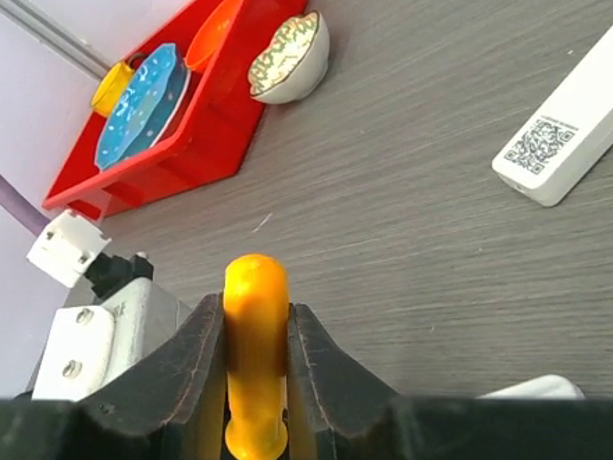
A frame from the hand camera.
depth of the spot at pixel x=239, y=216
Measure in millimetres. 499 mm
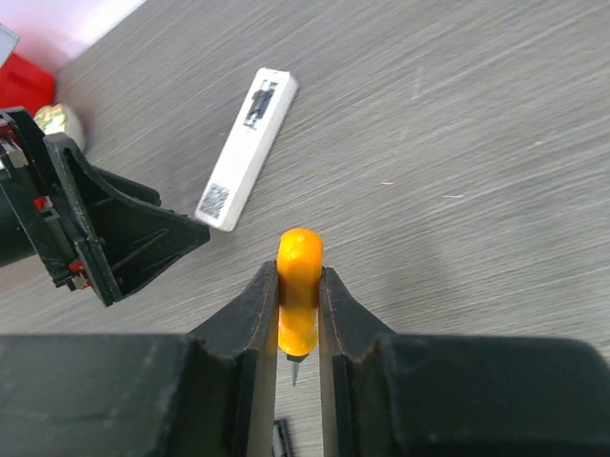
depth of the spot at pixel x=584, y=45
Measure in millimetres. 232 mm
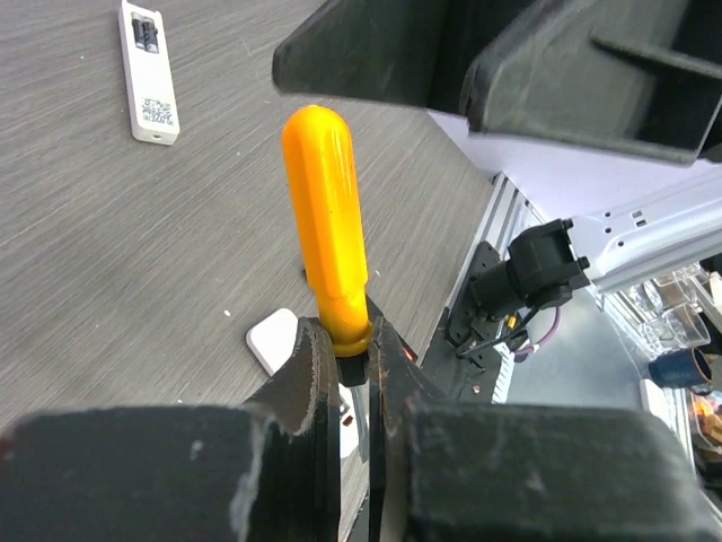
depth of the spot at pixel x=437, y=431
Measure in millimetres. 34 mm
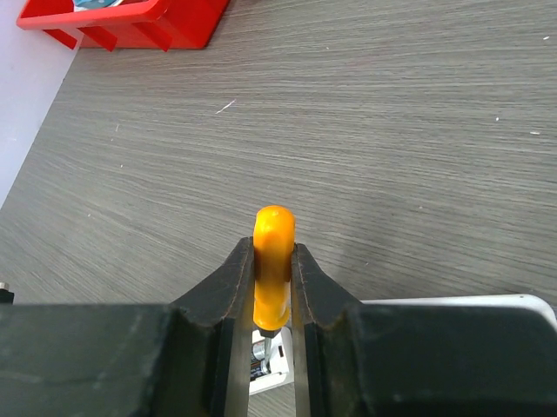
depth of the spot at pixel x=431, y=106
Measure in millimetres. 231 mm
